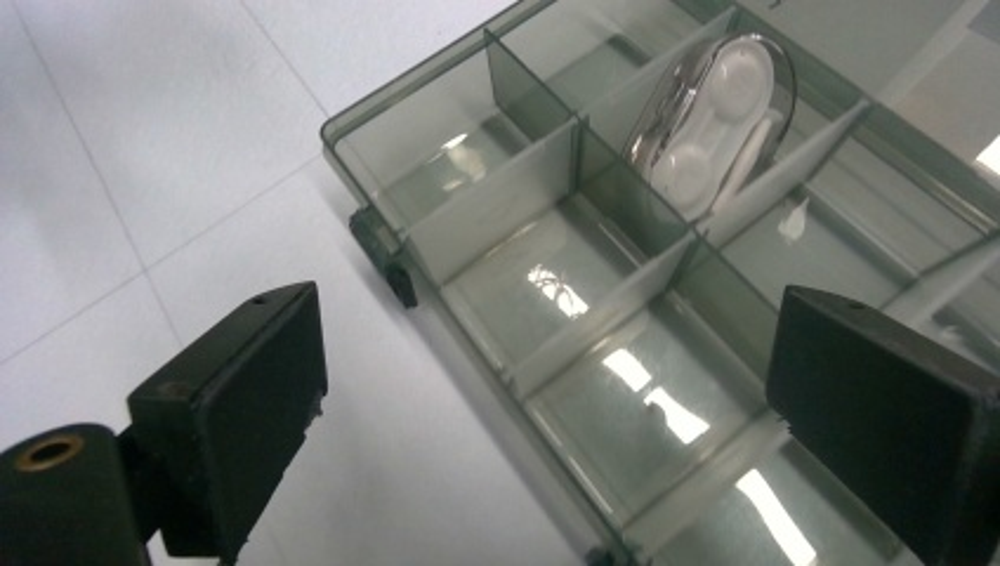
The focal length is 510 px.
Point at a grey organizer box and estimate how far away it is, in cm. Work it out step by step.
Pixel: (609, 300)
Opposite edges: (527, 418), (892, 116)
Size in pixels = √((892 - 527)² + (418 - 116)²) = 474 px
Physical size ≈ 13.5 cm
Depth = focal length × physical size / size in pixels = 510 × 13.5 / 474 = 14.5 cm
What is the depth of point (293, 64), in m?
0.225
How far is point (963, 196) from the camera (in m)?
0.137
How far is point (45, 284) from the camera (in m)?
0.198
